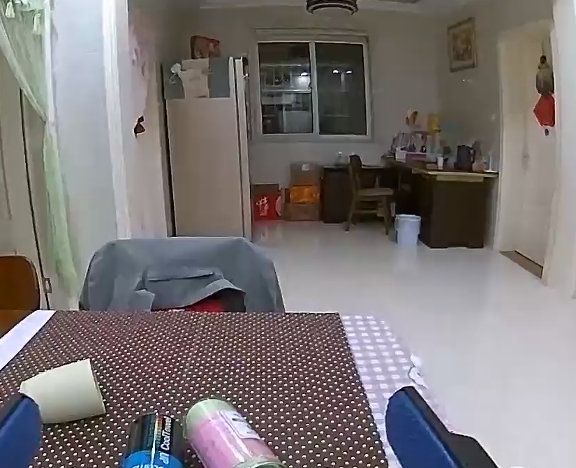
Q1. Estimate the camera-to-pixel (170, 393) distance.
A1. 0.57 m.

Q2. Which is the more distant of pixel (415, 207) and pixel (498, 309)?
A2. Pixel (415, 207).

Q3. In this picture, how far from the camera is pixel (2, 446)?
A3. 0.07 m.

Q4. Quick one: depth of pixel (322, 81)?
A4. 4.94 m.

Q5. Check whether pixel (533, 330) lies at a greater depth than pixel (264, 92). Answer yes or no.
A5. No.

